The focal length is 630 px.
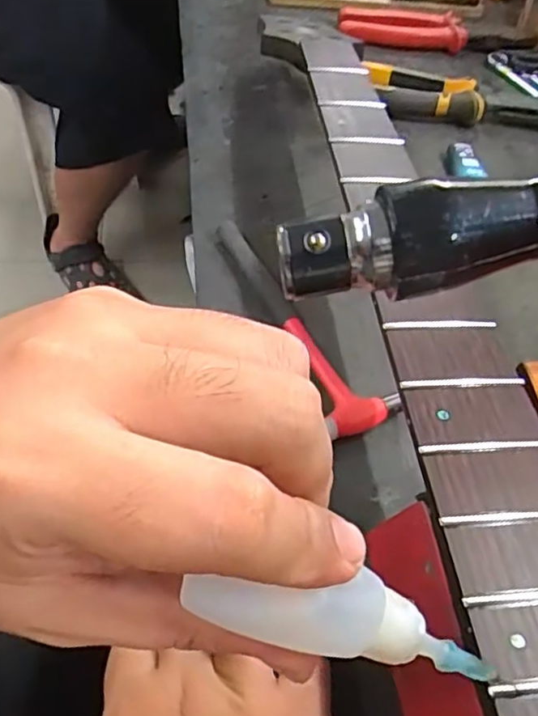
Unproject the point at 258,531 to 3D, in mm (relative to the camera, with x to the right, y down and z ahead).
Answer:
(-2, 33, 120)

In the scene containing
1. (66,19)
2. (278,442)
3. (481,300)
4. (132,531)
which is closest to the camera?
(132,531)

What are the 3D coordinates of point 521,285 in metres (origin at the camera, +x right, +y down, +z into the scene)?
(0.168, -0.048, 0.424)

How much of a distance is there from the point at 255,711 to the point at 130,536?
141 millimetres

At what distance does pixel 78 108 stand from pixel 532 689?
1242 mm

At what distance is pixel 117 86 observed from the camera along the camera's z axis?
1.20 meters

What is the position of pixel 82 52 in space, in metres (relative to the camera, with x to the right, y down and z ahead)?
(-0.340, -0.555, 1.170)

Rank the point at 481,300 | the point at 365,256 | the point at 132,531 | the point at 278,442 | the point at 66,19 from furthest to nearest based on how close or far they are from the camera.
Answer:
1. the point at 66,19
2. the point at 481,300
3. the point at 278,442
4. the point at 132,531
5. the point at 365,256

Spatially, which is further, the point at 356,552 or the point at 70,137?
the point at 70,137

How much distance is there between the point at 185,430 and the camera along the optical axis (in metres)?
0.13

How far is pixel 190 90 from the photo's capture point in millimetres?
570

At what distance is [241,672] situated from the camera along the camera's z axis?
0.23m

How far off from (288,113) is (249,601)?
0.49 m

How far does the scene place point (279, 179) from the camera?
0.49 meters

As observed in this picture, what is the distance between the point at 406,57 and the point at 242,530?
63.7cm

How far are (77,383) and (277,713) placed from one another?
159 mm

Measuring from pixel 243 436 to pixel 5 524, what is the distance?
0.05 m

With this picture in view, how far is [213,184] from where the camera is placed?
483 millimetres

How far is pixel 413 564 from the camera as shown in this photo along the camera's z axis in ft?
0.73

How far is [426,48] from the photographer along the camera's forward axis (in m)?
0.65

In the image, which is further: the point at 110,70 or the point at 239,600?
the point at 110,70

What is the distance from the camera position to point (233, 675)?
0.755ft

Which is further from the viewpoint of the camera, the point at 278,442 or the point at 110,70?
the point at 110,70
